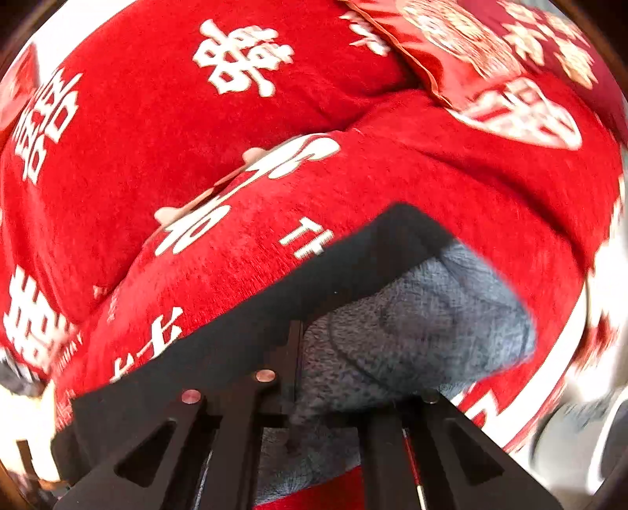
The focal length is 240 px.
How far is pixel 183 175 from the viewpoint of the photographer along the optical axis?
14.24 inches

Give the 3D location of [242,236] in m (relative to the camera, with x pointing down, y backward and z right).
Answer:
(-0.036, -0.282, -0.080)

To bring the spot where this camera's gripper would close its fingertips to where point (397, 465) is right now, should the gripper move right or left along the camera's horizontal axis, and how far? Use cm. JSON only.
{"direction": "right", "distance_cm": 2.2}

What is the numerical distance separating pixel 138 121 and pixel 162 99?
2.24 inches

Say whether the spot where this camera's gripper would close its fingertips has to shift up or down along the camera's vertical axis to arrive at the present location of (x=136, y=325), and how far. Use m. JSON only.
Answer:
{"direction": "down", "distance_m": 0.047}

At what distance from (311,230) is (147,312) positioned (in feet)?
0.831

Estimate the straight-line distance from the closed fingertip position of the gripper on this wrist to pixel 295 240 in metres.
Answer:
0.125

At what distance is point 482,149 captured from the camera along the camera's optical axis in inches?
8.78

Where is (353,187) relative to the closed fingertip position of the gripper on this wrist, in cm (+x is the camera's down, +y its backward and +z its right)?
(-12.6, -12.9, 4.9)

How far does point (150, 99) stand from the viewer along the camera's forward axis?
270 mm

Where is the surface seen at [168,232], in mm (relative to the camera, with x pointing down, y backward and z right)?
(-66, -400, -266)

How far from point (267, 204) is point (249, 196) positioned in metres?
0.065

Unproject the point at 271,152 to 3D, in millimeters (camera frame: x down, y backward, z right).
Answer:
(-214, -415, -71)

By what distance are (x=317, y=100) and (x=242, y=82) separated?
145 millimetres

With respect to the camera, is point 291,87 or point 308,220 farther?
point 291,87

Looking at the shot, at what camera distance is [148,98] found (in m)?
0.268

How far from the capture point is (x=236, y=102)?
0.331 metres

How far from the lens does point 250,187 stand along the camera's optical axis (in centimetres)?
37.5

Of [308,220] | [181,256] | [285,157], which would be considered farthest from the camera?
[285,157]

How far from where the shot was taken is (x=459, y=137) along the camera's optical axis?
26.6cm

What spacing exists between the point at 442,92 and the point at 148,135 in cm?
53.4

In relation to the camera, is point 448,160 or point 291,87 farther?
point 291,87

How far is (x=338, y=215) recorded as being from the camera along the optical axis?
0.237 metres

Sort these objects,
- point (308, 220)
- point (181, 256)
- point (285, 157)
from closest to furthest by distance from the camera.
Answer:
1. point (308, 220)
2. point (181, 256)
3. point (285, 157)

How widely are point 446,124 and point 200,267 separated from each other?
16.97 inches

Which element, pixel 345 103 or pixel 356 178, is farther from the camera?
pixel 345 103

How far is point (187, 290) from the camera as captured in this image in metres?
0.262
